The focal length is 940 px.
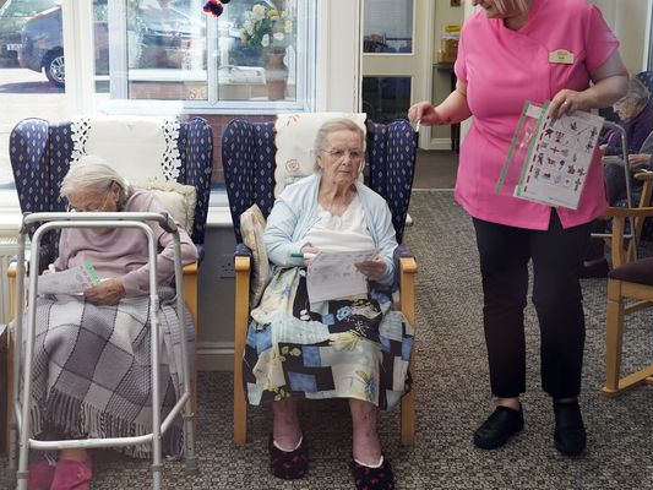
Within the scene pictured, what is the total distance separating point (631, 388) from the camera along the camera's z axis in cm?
321

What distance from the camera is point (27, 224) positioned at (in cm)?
215

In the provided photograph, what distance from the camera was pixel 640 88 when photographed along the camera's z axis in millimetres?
5093

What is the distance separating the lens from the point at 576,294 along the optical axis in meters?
2.59

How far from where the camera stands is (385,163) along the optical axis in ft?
10.2

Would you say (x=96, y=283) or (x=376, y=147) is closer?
(x=96, y=283)

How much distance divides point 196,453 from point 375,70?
257 inches

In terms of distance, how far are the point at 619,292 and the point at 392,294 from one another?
0.80 metres

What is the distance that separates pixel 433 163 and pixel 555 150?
19.2ft

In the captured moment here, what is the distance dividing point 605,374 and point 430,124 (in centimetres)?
120

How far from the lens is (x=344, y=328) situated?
2.58 m

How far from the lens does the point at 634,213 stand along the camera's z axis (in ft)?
12.5

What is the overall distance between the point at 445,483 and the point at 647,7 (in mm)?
4452

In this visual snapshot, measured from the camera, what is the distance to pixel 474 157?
261 cm

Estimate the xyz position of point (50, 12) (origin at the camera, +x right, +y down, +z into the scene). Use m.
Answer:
(-0.98, -0.83, 3.35)

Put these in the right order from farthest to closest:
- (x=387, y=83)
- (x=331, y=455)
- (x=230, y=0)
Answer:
(x=387, y=83) > (x=230, y=0) > (x=331, y=455)

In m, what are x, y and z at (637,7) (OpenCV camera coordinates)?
(2.01, -1.53, 6.08)

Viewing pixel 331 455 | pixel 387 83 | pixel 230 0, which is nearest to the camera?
pixel 331 455

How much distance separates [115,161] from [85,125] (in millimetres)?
152

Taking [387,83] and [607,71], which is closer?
[607,71]

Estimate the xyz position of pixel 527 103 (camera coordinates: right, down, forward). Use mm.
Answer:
(516, -364, 2416)

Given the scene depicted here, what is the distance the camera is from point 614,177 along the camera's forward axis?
4722 millimetres

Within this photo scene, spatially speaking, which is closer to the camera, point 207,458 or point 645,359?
point 207,458
